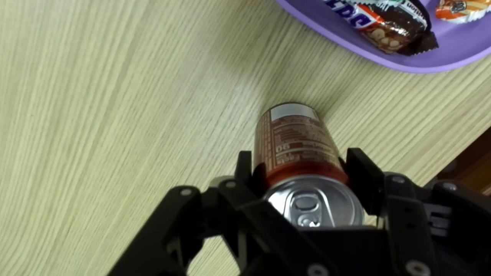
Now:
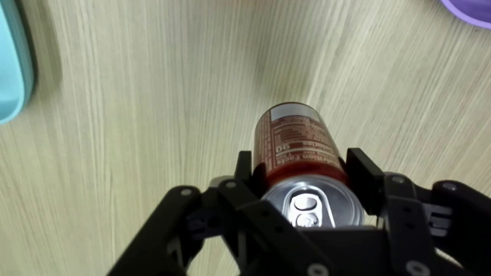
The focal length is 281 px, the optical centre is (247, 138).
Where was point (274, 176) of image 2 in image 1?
moved
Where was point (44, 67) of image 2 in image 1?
out of view
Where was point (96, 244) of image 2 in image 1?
out of view
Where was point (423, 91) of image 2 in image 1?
[253, 74]
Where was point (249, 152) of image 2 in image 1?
on the gripper
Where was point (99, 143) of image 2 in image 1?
out of view
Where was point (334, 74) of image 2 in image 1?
[155, 16]
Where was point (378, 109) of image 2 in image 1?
[203, 81]
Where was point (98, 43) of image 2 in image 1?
out of view
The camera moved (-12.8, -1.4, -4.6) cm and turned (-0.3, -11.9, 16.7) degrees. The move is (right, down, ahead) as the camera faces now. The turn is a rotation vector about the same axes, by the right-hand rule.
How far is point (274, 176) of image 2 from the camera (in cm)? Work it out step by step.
In image 1: it moved, so can't triangulate
Estimated depth ≈ 14.2 cm
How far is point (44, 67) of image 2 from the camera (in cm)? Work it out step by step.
In image 1: out of view, so can't triangulate
Estimated depth ≈ 29.1 cm
